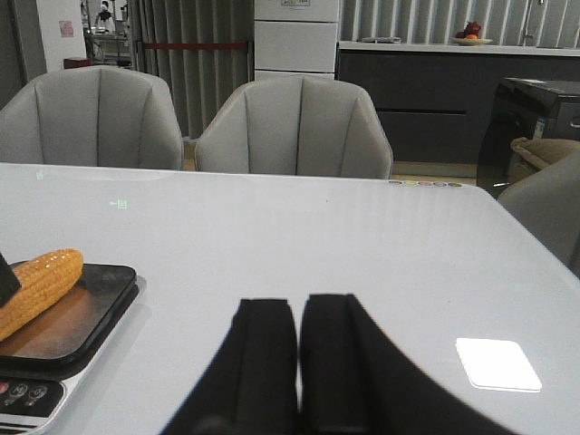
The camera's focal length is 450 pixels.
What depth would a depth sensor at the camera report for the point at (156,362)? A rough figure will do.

Approx. 15 in.

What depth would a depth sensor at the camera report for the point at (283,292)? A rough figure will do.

Approx. 20 in.

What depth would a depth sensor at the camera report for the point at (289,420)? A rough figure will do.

Approx. 3 in.

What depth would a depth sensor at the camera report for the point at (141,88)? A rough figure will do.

Approx. 45 in.

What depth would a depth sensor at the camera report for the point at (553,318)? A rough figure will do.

Approx. 18 in.

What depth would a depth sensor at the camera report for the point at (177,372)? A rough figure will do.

Approx. 15 in.

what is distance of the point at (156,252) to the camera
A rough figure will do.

Approx. 23 in.

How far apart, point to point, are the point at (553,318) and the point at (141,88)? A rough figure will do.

Approx. 40 in.

